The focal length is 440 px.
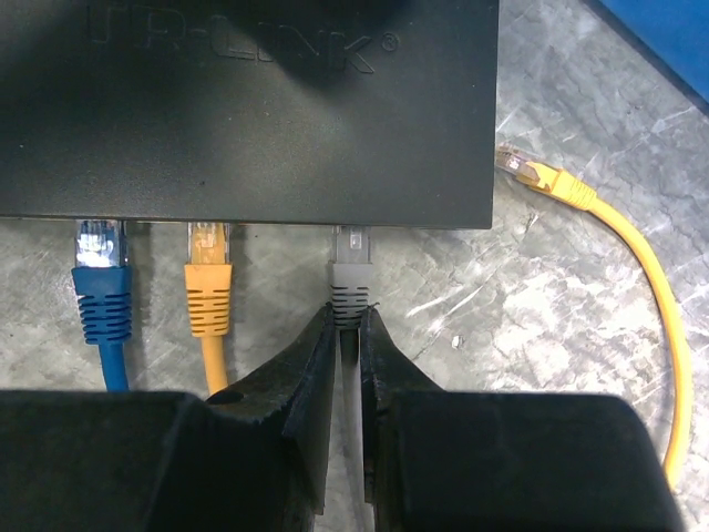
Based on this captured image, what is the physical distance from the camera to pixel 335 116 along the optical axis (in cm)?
11.9

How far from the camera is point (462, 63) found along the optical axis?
0.413ft

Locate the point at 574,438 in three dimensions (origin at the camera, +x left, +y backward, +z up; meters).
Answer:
(-0.016, -0.032, -0.013)

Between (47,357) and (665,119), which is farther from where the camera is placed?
(665,119)

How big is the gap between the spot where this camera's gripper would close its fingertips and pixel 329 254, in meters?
0.023

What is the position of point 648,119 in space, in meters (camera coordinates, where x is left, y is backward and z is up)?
(-0.121, -0.183, 0.061)

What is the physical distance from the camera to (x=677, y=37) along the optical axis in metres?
0.165

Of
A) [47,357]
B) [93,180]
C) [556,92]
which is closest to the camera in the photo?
[93,180]

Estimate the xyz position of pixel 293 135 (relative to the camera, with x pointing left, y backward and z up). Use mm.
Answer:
(19, -117, 34)

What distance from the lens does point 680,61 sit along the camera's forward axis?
173 mm

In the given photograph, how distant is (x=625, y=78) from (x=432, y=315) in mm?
128

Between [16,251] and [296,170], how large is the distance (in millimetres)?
87

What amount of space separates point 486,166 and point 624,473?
4.31 inches

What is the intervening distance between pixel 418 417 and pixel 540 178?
0.141 meters

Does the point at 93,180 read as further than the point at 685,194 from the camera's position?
No

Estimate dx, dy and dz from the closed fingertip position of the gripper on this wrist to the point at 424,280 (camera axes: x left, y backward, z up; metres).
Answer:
(-0.028, -0.012, 0.012)

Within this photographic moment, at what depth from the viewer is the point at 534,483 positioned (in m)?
0.030

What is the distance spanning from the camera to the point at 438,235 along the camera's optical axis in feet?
0.529

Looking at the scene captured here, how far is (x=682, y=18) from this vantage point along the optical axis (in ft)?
0.520

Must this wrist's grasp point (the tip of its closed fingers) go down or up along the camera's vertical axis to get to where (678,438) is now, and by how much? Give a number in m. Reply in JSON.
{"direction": "down", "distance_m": 0.059}

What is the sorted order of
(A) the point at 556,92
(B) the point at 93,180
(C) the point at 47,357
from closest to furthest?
1. (B) the point at 93,180
2. (C) the point at 47,357
3. (A) the point at 556,92

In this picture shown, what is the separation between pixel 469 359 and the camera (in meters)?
0.168

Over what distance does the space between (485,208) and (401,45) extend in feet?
0.172

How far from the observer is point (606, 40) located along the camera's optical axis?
175 mm

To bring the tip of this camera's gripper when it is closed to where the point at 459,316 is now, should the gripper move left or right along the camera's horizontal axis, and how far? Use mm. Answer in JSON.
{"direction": "right", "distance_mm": 42}

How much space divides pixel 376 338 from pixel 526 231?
3.57 inches

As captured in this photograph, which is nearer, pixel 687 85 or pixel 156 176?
pixel 156 176
